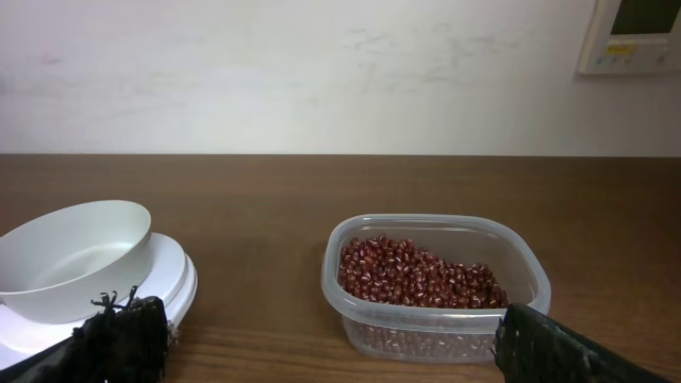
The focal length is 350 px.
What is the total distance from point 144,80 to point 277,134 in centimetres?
24.6

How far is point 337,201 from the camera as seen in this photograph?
486mm

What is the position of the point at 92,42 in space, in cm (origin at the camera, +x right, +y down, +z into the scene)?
(-41.1, -25.0, 57.2)

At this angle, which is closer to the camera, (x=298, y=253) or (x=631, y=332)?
(x=631, y=332)

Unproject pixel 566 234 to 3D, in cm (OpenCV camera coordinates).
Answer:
(27.2, 5.2, 40.8)

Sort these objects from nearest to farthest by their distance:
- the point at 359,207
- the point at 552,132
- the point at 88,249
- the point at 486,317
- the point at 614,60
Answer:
the point at 486,317 → the point at 88,249 → the point at 359,207 → the point at 614,60 → the point at 552,132

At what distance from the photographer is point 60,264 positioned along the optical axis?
0.31 metres

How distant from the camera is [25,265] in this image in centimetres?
29.2

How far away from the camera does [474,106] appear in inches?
22.59

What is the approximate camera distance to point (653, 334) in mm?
286

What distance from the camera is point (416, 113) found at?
0.59 metres

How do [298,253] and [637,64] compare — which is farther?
[637,64]

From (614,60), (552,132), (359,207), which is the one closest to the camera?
(359,207)

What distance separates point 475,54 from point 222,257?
471 mm

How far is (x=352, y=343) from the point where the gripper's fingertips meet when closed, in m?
0.20

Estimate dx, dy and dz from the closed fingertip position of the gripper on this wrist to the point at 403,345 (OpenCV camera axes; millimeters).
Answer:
(48, 77, 156)

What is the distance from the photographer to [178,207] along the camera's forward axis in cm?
48.2

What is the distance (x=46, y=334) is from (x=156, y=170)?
14.82 inches

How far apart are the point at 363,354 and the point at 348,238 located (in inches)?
3.72

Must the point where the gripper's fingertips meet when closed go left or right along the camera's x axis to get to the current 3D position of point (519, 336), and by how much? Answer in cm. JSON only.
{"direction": "right", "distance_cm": 4.6}

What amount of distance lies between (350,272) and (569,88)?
50.9 cm

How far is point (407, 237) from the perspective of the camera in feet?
1.04

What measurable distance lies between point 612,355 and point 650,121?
698mm

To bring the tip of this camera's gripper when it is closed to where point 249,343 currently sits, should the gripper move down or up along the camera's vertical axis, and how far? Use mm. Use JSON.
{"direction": "down", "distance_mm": 93}

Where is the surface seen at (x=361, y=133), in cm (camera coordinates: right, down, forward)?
(4.2, -10.2, 61.2)

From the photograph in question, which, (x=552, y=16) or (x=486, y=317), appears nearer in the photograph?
(x=486, y=317)

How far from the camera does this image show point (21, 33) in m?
0.57
